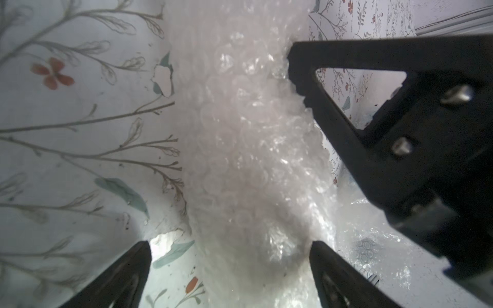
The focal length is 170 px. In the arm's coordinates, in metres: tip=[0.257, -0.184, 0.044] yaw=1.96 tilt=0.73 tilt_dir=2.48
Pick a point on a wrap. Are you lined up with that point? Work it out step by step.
Wrap: pixel (240, 160)
Spot straight below the gripper: (235, 249)
Gap right in the picture ≈ 0.001 m
Gap up in the picture ≈ 0.047 m
Picture right, in the arm's axes = (cos(yaw), sin(yaw)) = (cos(1.96), sin(1.96)) = (-0.379, 0.925)
Picture up, in the arm's axes = (-sin(yaw), cos(yaw)) = (-0.925, -0.379)
Move = gap right × picture right + gap up × picture up = 0.001 × (-0.379, 0.925) + 0.047 × (-0.925, -0.379) = (-0.044, -0.017) m
Target = tip + move = (0.257, -0.184) + (-0.044, -0.017) = (0.213, -0.201) m
Length of the move = √((-0.044)² + (-0.017)²) = 0.047 m
Lined up (within 0.02 m)? 0.047 ≥ 0.02, so no
